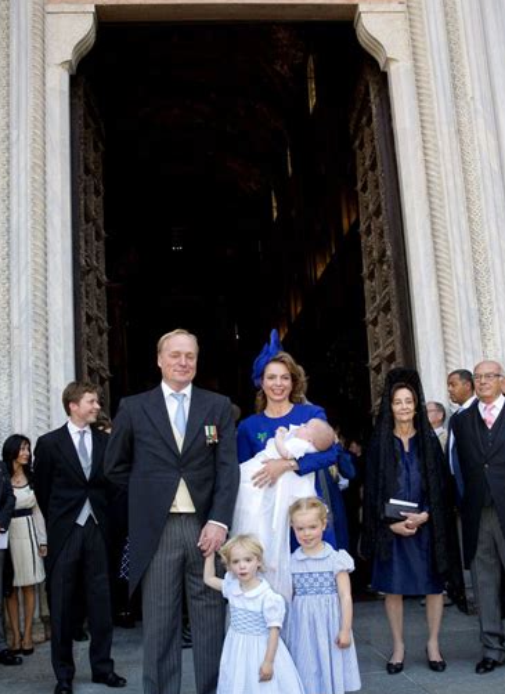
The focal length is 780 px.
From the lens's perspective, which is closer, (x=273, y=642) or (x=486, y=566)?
(x=273, y=642)

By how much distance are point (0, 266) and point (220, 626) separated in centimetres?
461

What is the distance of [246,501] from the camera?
12.7 feet

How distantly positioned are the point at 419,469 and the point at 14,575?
344cm

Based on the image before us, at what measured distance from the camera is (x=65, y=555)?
16.4 ft

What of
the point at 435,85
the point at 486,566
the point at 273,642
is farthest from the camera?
the point at 435,85

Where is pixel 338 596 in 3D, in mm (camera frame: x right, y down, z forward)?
(410, 1194, 3668)

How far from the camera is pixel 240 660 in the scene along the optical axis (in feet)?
11.1

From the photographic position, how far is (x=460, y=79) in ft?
26.1

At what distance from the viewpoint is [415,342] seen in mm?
7702

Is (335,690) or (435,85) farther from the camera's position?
(435,85)

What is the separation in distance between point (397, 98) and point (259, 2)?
5.86ft

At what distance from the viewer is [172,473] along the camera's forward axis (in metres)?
3.81

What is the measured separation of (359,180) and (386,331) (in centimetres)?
226

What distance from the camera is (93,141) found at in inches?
373

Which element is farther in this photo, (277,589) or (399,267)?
(399,267)

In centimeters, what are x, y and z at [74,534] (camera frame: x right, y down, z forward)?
(-116, 122, 505)

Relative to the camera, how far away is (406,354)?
7964mm

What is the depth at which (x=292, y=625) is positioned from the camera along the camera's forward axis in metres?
3.63

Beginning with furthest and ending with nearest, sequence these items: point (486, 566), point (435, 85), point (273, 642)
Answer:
point (435, 85) > point (486, 566) > point (273, 642)

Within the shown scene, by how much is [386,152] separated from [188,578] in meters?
5.93

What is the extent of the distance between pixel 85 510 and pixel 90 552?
0.27 meters

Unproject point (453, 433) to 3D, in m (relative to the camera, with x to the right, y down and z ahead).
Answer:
(1.38, 0.60, 5.32)
